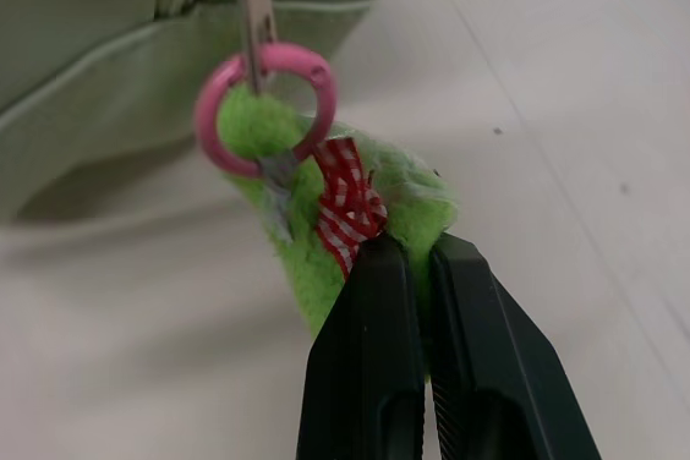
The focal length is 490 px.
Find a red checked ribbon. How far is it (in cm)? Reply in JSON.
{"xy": [354, 215], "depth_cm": 9.1}
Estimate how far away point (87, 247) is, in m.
0.136
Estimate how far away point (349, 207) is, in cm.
9.2
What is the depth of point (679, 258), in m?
0.253
